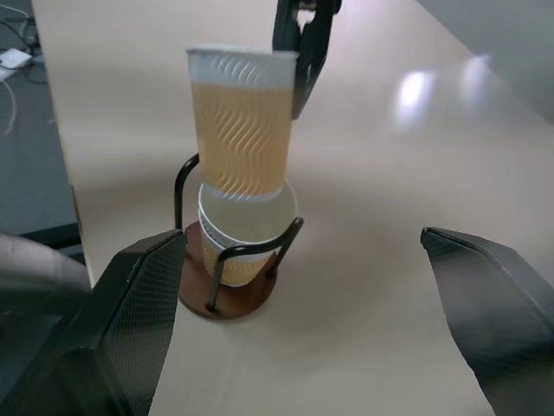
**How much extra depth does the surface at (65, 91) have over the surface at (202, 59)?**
Close to 9.6 in.

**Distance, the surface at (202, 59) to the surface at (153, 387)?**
Approximately 5.7 in.

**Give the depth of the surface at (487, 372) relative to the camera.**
2.9 in from the camera.

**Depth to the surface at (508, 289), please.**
2.7 in, roughly.

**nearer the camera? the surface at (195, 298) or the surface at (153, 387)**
The surface at (153, 387) is the nearer one.

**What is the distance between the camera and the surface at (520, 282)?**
Estimated at 2.6 in.

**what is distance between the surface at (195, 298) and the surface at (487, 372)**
I'd say 10.3 in.

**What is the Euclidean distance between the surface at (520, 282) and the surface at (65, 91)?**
Best guess: 19.0 in.

